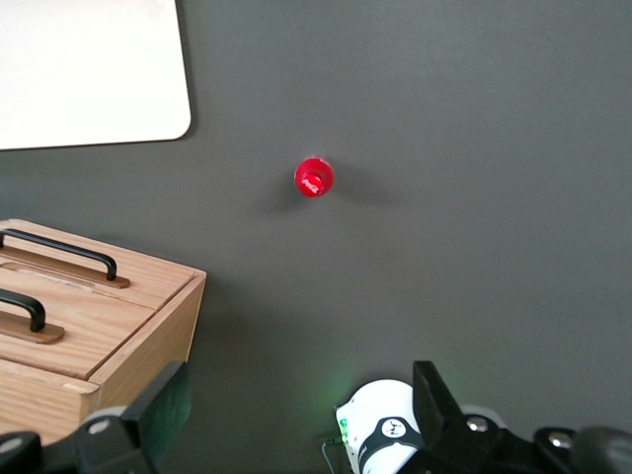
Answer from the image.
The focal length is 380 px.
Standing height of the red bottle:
16.7cm
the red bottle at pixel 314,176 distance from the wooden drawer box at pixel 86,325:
31.1cm
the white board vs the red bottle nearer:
The red bottle
